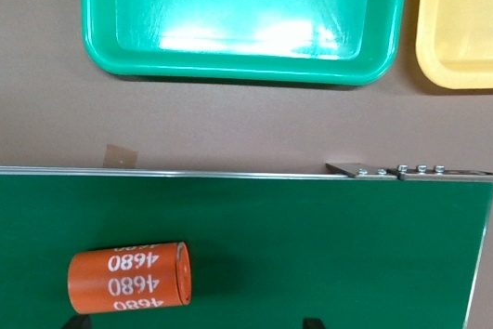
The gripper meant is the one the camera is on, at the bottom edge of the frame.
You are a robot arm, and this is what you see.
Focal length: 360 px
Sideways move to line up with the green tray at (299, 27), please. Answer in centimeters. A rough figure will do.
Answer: 8 centimeters right.
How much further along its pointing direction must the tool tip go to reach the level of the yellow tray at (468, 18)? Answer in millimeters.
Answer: 160 millimeters.
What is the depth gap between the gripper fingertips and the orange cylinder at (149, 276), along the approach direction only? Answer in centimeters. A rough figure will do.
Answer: 8 centimeters.
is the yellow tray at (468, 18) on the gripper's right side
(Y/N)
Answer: Y.
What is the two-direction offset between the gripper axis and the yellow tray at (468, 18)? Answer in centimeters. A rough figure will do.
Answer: 22 centimeters right, 19 centimeters up.
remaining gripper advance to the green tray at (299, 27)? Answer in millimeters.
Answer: 162 millimeters.
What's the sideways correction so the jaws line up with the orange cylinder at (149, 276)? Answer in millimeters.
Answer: 40 millimeters left.
